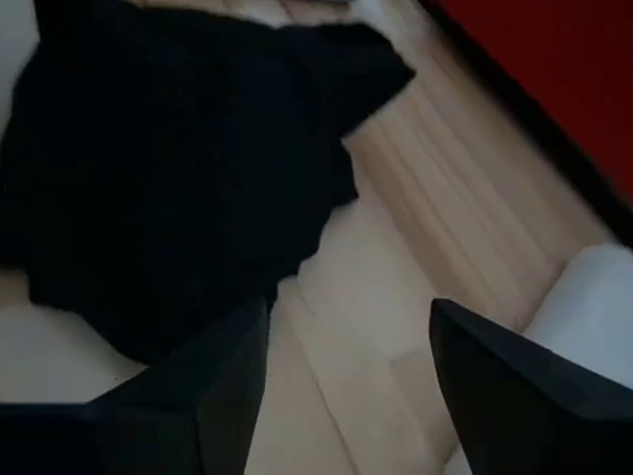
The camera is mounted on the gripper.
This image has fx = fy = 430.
Estimate how far from the lens the spot at pixel (311,79) is.
=> The distance from the camera to the spot at pixel (311,79) is 24.5 cm.
Depth to the black garment at (169,173), please.
=> Looking through the camera, the black garment at (169,173) is about 20.2 cm away.
For this photo, is the spot at pixel (518,285) or the spot at pixel (491,137) closer to the camera?
=> The nearer to the camera, of the spot at pixel (518,285) and the spot at pixel (491,137), is the spot at pixel (518,285).
What's the range from the camera to the spot at pixel (310,186)?
=> Measured from the camera, the spot at pixel (310,186) is 24.0 cm away.
The spot at pixel (393,413) closer than the spot at pixel (343,260)?
=> yes
Estimate the camera's range to the spot at pixel (276,300).
=> From the lens, the spot at pixel (276,300) is about 23.6 cm away.
